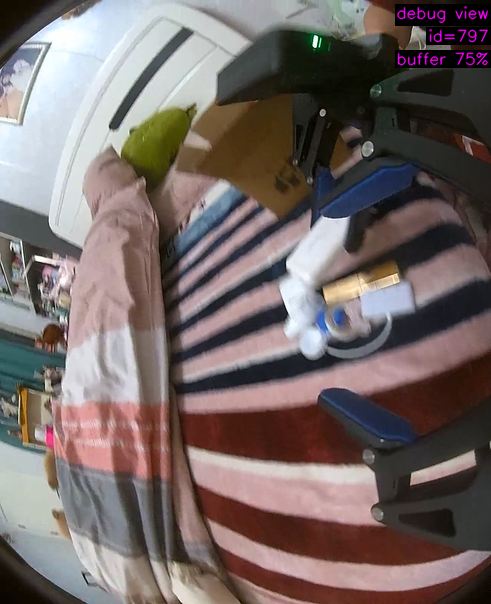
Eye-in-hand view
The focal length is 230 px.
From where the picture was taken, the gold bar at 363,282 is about 0.209 metres away.
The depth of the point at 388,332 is 0.188 metres.
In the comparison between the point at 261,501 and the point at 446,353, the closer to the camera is the point at 446,353.
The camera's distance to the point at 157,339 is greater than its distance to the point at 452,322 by 0.306 metres.
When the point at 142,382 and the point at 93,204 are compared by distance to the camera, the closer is the point at 142,382.
